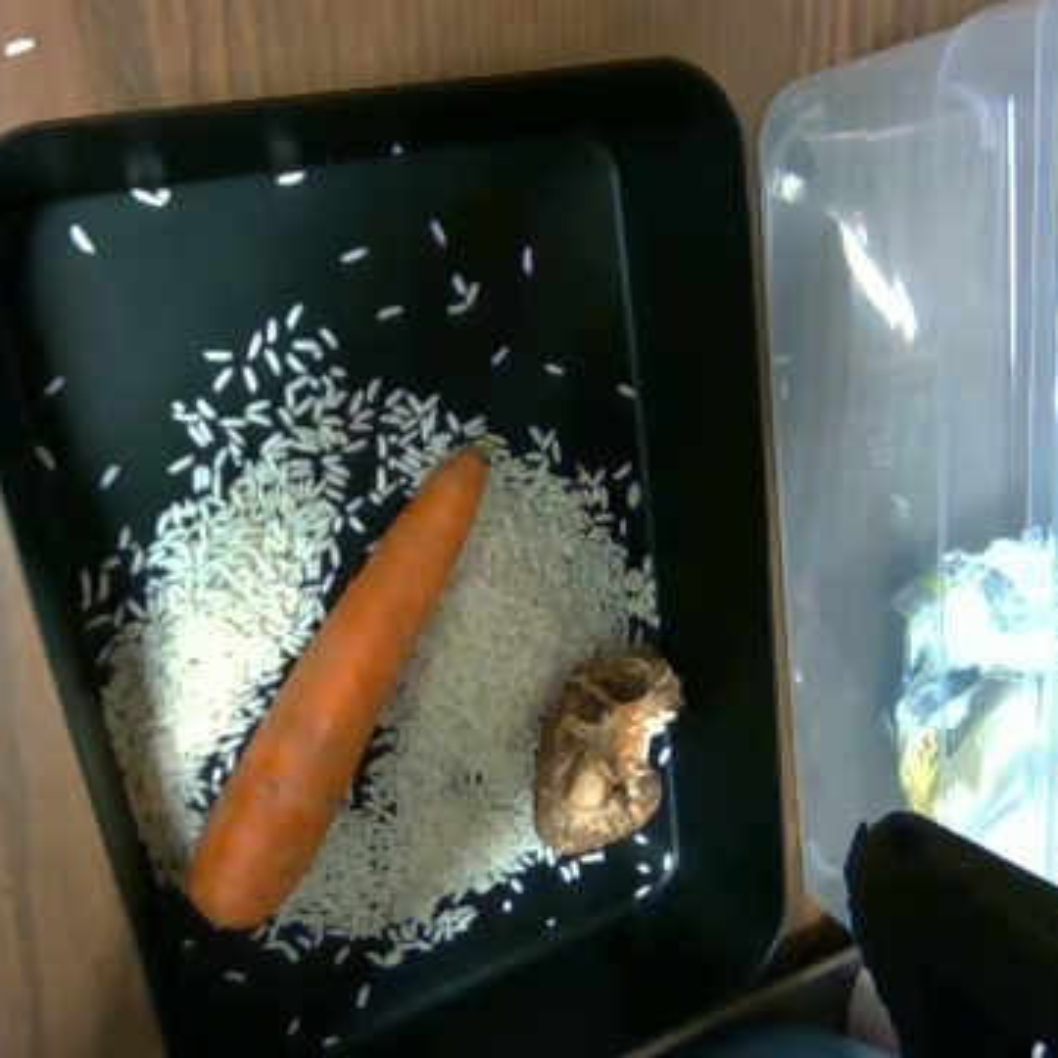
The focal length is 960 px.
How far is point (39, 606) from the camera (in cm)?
20.9
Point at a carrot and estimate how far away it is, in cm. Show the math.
Position in the image: (283, 794)
Edges: (218, 925), (452, 457)
Apparent span = √((452 − 218)² + (925 − 457)²) = 523 px
Physical span ≈ 13.2 cm
Depth = focal length × physical span / apparent span = 960 × 13.2 / 523 = 24.2 cm
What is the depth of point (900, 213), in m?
0.303
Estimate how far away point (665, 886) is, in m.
0.325
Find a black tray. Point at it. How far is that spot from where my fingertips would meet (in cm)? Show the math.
Where the fingertips would meet: at (394, 869), depth ≈ 9.5 cm
Black tray: at (577, 163), depth ≈ 25.7 cm
Forward = object depth − fingertip depth = 25.7 − 9.5 = 16.2 cm
Right of the fingertips ≈ 4.8 cm
Down from the fingertips ≈ -13.3 cm
Total distance = √(forward² + right² + down²) = √(16.2² + 4.8² + (-13.3)²) = 21.5 cm
